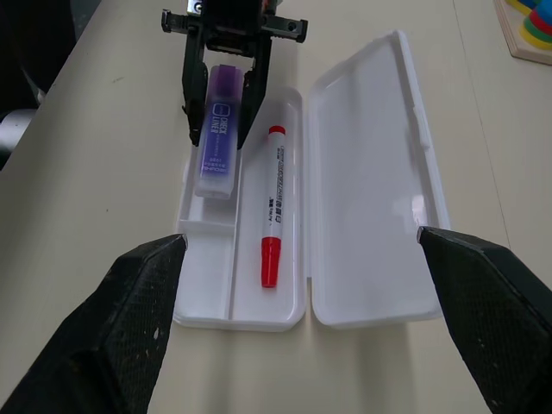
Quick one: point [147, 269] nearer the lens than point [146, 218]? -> yes
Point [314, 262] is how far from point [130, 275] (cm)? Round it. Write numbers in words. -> seventeen centimetres
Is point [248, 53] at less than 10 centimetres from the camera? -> no
